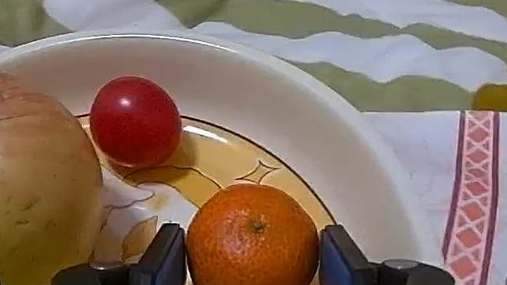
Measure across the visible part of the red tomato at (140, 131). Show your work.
True size ~ 3.5 cm
Edges: (109, 82), (162, 165)
Size in pixels = sqrt((162 - 109)**2 + (165 - 82)**2) = 98 px
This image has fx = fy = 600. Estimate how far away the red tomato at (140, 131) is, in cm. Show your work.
Distance from the camera = focal length * true size / size in pixels = 600 * 3.5 / 98 = 21.4 cm
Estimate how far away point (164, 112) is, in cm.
20.4
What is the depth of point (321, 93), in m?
0.20
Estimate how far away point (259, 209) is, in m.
0.14
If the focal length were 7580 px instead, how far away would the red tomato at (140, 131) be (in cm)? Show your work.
Distance from the camera = focal length * true size / size in pixels = 7580 * 3.5 / 98 = 270.7 cm
